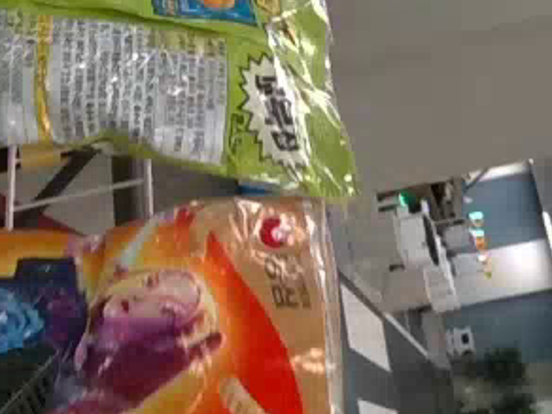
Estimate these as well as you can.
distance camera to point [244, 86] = 327 mm
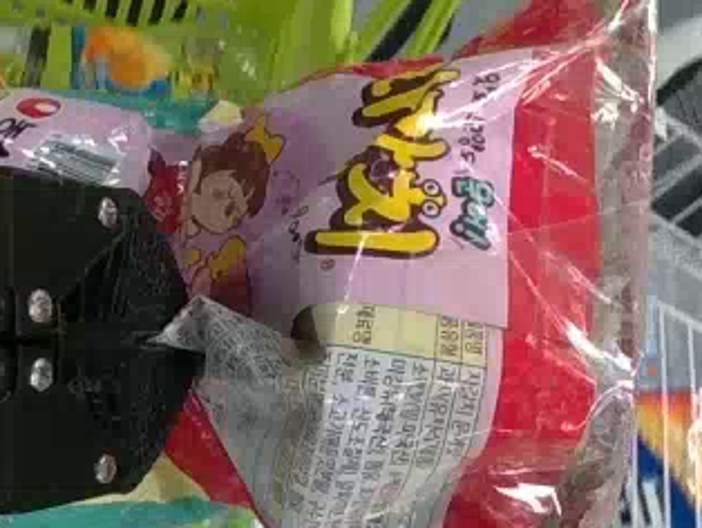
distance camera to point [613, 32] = 186 mm
